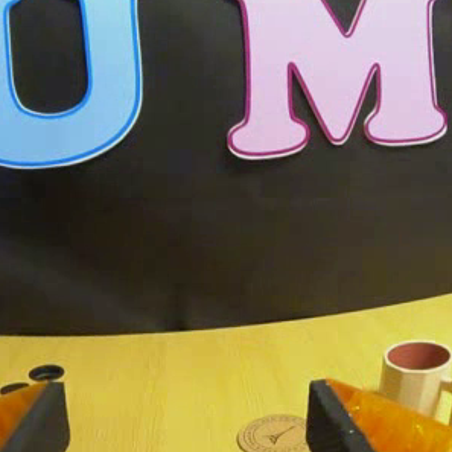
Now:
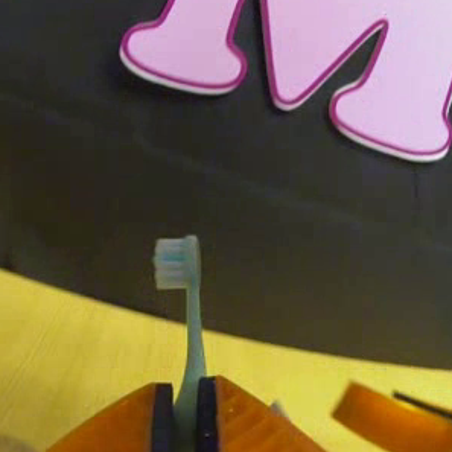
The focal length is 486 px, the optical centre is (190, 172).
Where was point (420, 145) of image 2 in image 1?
[428, 131]
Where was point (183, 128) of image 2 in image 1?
[283, 182]
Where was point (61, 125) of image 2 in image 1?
[203, 206]
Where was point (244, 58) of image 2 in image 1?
[304, 123]
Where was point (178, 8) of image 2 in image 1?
[254, 107]
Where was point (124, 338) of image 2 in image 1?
[291, 337]
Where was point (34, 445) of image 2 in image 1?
[302, 410]
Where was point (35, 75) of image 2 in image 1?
[173, 180]
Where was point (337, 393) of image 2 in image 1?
out of view
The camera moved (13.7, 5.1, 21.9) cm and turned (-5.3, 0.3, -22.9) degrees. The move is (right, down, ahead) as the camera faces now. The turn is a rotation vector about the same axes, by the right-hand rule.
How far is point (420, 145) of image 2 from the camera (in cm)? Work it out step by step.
Same point in image 1: (428, 131)
Lens distortion: too large to triangulate
Depth: about 46.4 cm
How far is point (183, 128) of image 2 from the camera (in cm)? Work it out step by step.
Same point in image 1: (283, 182)
Lens distortion: too large to triangulate
Depth: about 47.7 cm
